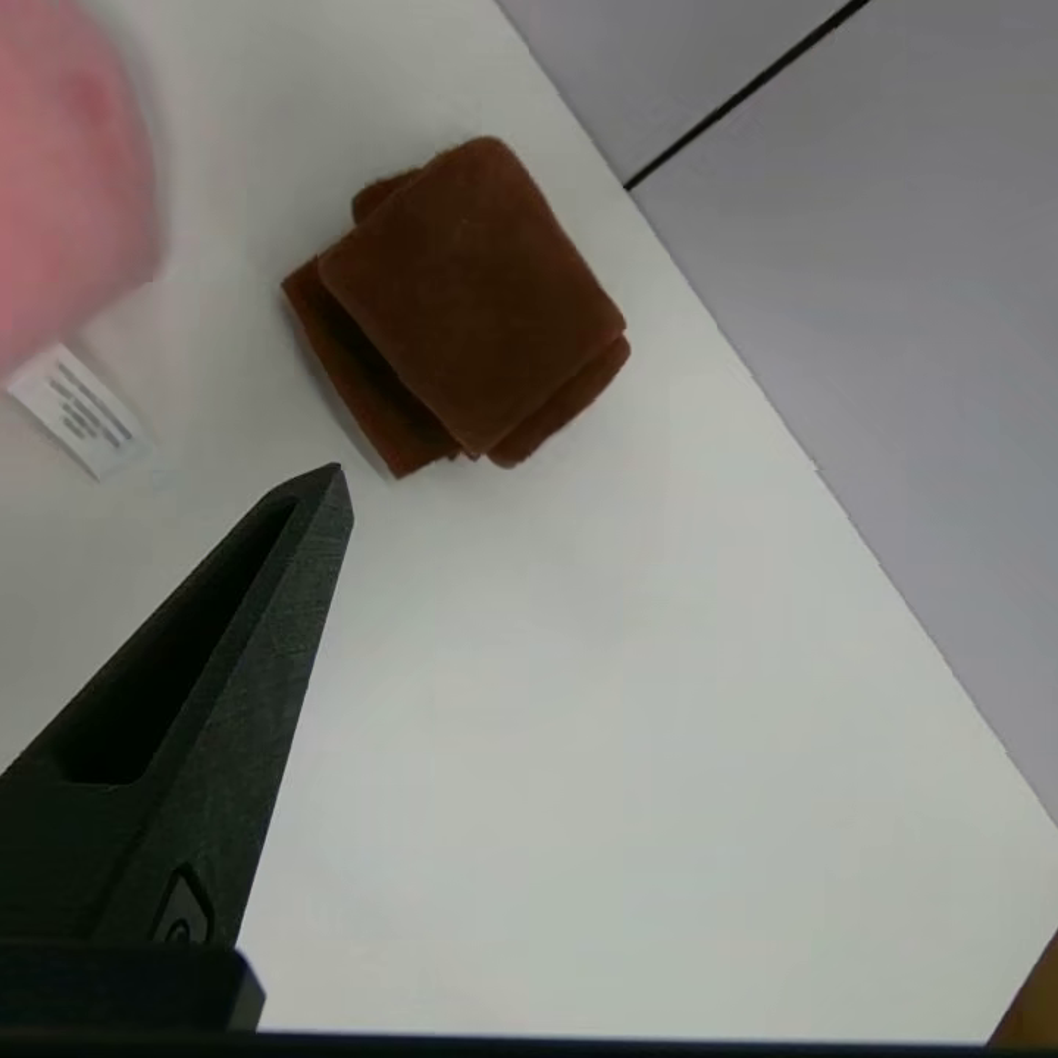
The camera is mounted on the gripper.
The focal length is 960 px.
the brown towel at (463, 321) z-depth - 28.7 cm.
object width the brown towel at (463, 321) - 8.8 cm.
